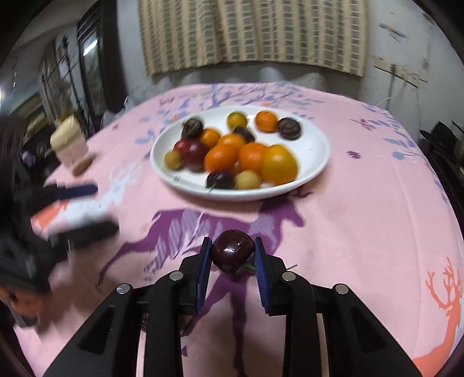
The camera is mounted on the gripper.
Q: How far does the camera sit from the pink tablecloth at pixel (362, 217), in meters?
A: Depth: 0.159 m.
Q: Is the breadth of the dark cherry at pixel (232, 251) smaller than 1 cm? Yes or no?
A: no
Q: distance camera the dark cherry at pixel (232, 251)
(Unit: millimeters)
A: Estimated at 109 mm.
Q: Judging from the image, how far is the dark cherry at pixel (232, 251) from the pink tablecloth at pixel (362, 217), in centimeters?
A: About 15.2 cm.
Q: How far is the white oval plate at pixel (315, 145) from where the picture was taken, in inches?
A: Around 9.5 in.
